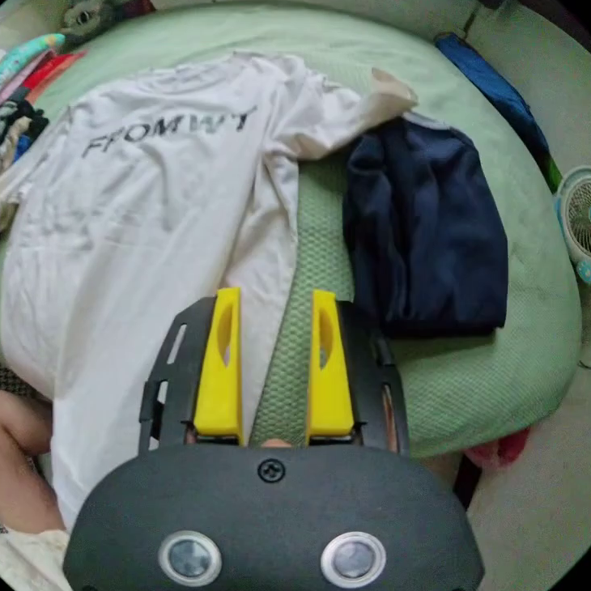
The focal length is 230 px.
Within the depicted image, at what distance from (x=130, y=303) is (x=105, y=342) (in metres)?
0.051

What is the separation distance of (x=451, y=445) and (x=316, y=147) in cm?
41.5

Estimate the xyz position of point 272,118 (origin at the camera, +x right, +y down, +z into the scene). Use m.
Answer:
(-0.027, -0.233, 0.245)

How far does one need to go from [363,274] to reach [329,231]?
0.061m

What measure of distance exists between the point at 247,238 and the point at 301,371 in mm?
132

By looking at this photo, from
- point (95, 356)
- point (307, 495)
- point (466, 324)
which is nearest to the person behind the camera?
point (307, 495)

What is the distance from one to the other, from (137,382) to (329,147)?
0.305 m

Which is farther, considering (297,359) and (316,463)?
(297,359)

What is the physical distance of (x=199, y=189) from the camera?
0.213 metres

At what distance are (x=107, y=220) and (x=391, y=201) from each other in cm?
30.3

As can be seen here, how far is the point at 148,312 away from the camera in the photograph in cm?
18.7

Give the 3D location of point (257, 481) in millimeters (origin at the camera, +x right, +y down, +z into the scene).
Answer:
(-8, 42, 41)

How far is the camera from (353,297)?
0.206 metres

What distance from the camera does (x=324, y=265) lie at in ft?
0.697

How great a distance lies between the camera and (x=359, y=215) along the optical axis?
0.633 feet

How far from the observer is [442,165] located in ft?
0.685

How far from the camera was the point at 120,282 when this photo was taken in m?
0.190

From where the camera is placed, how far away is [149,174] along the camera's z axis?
214mm

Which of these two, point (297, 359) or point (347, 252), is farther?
point (347, 252)

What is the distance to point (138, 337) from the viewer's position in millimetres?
181

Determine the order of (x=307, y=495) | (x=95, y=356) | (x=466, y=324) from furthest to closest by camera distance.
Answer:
(x=466, y=324) → (x=95, y=356) → (x=307, y=495)

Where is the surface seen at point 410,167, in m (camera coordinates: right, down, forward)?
(0.109, -0.119, 0.179)

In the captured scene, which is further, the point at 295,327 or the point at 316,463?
the point at 295,327
